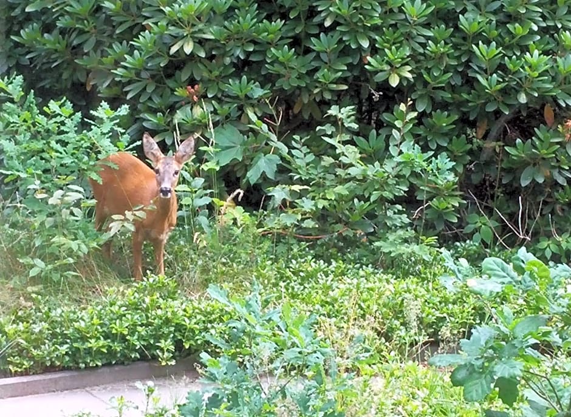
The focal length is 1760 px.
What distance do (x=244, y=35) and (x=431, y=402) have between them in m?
6.04

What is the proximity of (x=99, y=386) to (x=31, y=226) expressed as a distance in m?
1.99

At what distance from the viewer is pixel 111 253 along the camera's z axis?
37.5 ft

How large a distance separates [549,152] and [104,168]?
3.86 metres

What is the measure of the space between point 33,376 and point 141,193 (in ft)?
8.79

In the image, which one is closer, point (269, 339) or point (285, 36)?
point (269, 339)

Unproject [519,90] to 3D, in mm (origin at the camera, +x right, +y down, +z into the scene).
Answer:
(1825, -923, 13711)

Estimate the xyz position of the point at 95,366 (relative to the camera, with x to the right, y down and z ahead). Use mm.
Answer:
(-995, 826, 9195)

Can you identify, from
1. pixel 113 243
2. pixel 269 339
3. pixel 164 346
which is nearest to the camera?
pixel 269 339

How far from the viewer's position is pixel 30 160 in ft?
35.7

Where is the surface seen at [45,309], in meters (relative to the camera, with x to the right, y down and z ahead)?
(-1.33, 0.56, 9.74)

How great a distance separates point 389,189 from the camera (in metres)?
13.1

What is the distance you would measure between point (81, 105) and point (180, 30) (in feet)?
7.84

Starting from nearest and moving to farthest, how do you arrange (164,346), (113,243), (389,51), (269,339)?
(269,339) → (164,346) → (113,243) → (389,51)

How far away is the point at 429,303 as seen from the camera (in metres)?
10.8

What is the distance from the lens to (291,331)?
6.06 metres

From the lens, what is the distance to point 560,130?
45.3 feet

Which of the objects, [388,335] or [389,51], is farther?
[389,51]

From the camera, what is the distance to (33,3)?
47.8 feet

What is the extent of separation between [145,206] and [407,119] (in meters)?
3.00

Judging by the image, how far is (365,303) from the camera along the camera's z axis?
34.5 ft

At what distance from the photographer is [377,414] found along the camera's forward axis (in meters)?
7.83
